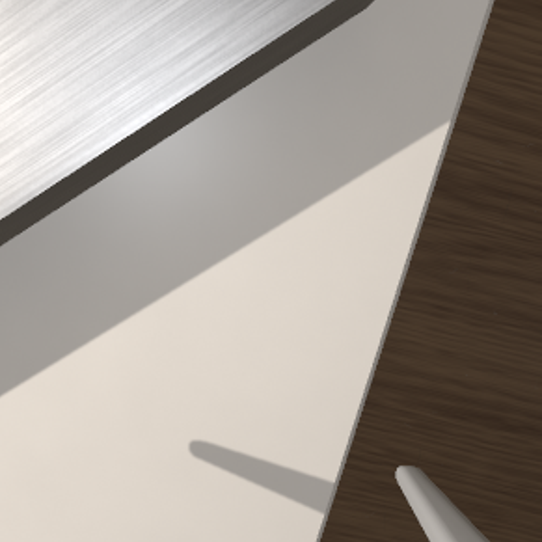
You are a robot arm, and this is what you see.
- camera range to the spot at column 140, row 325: 17.6 centimetres.
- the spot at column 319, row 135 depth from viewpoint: 17.1 centimetres.
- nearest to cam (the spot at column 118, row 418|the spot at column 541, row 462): The spot at column 118, row 418.
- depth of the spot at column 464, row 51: 17.1 centimetres.
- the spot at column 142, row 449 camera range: 18.2 centimetres.
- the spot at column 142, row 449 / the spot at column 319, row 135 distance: 10.8 centimetres.
